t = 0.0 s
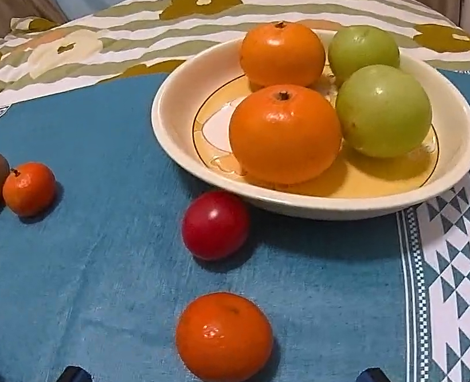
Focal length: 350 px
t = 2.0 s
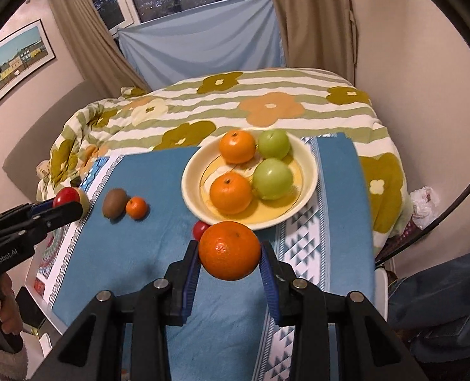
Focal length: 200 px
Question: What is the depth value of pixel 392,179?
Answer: 16.7 inches.

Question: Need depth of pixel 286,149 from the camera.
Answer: 11.3 inches.

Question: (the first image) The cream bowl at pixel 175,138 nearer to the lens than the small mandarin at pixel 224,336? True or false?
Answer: False.

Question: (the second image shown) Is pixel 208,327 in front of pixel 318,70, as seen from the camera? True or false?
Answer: True.

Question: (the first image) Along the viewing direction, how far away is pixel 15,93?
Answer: 33.6 inches.

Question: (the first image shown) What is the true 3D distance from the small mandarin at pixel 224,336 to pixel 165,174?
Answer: 5.0 inches.

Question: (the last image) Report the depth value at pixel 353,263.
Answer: 7.5 inches.

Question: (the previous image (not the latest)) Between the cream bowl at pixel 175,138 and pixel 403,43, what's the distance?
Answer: 29.8 inches.

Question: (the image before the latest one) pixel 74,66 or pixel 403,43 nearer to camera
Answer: Pixel 403,43.

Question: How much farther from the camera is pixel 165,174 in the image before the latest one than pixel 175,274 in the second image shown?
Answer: 5.4 inches.

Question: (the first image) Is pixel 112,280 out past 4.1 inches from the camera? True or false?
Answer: True.

